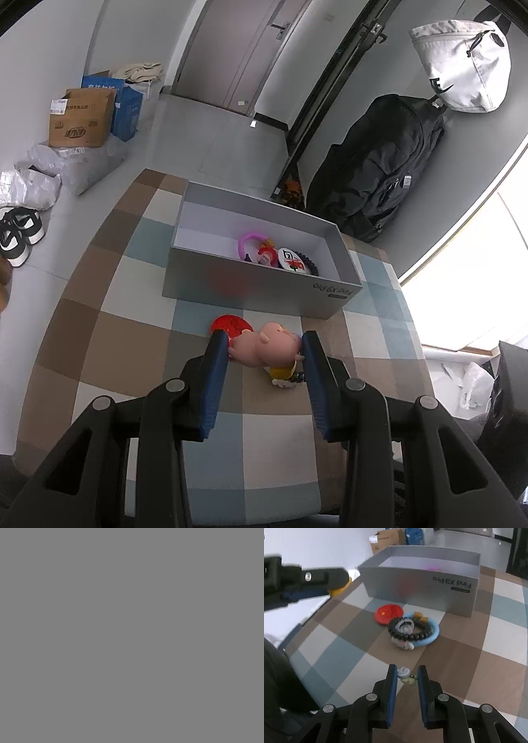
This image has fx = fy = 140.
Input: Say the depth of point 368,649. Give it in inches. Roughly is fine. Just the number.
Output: 7
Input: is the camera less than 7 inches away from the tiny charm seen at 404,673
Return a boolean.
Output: True
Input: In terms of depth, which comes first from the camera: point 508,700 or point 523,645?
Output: point 508,700
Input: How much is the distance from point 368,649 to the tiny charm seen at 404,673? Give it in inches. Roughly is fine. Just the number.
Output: 3
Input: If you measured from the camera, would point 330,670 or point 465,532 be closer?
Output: point 330,670
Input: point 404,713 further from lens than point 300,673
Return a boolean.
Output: False
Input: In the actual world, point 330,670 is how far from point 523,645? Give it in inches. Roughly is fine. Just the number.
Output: 10
